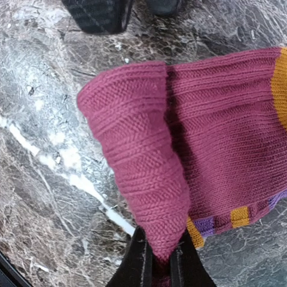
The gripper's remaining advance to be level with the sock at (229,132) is 24 millimeters.
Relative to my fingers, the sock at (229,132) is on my right.
